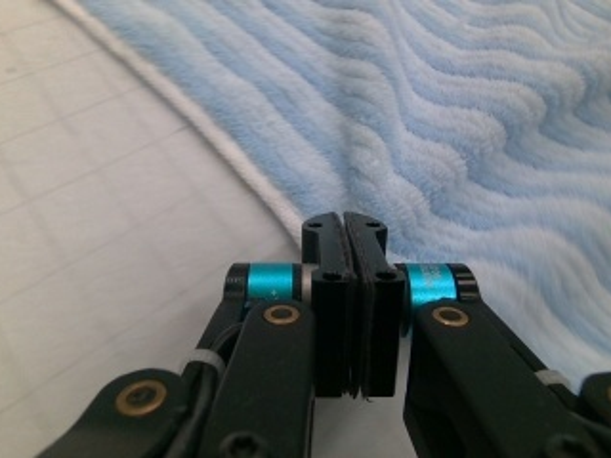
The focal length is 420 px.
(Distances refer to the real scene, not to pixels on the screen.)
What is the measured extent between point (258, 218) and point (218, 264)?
1.9cm

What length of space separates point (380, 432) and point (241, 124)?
0.101 m

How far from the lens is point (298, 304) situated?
2.88 inches

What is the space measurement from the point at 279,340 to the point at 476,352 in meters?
0.030

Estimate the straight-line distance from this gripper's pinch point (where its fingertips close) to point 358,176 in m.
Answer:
0.035

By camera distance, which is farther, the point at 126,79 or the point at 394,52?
the point at 394,52

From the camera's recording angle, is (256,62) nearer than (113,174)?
No

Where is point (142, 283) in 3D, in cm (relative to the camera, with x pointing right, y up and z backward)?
(-4.3, -1.4, -10.8)

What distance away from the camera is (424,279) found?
81 millimetres

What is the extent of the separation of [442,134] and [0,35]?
0.536 ft

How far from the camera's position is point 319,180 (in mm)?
133

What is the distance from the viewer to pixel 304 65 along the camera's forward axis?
160 millimetres

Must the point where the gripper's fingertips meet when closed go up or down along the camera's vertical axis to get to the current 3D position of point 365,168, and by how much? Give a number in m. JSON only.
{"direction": "up", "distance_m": 0.027}

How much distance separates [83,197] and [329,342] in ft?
0.276

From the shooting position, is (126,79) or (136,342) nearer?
(136,342)

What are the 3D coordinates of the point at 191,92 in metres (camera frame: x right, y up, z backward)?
(-0.040, 0.048, -0.144)

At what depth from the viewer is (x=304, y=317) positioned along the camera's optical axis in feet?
0.229

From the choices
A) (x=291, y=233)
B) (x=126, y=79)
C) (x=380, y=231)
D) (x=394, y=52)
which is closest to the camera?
(x=380, y=231)

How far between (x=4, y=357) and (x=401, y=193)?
0.113m

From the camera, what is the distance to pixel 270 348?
6.2 cm

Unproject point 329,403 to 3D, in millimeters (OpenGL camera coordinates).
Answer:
(6, -42, -99)

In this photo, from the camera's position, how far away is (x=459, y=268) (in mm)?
83

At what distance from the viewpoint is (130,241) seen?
0.113 metres

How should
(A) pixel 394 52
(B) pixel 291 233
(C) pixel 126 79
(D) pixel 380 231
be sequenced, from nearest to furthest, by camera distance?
(D) pixel 380 231
(B) pixel 291 233
(C) pixel 126 79
(A) pixel 394 52

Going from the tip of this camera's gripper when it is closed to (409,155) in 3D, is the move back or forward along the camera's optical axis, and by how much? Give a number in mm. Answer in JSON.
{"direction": "forward", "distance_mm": 33}

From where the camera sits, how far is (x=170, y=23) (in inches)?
6.32

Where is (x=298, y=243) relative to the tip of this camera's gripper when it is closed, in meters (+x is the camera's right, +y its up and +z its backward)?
(-0.010, 0.003, -0.006)
